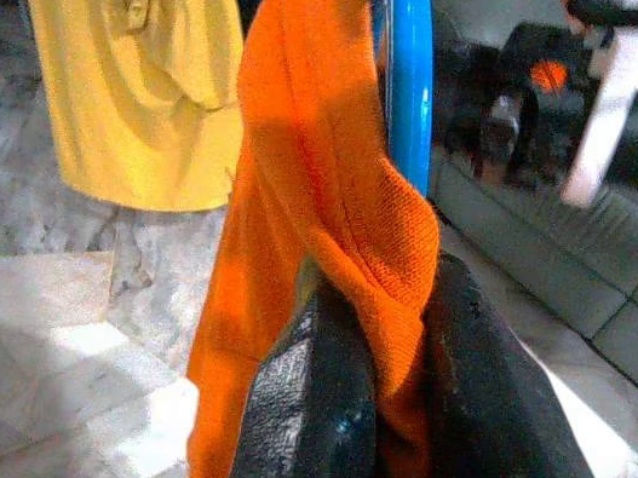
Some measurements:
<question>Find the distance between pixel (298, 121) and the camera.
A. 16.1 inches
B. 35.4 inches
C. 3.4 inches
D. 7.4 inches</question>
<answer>C.</answer>
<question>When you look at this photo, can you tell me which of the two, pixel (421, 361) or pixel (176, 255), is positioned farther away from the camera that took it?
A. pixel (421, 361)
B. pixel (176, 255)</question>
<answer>B.</answer>
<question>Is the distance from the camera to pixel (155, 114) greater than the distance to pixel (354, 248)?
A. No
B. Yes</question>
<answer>B.</answer>
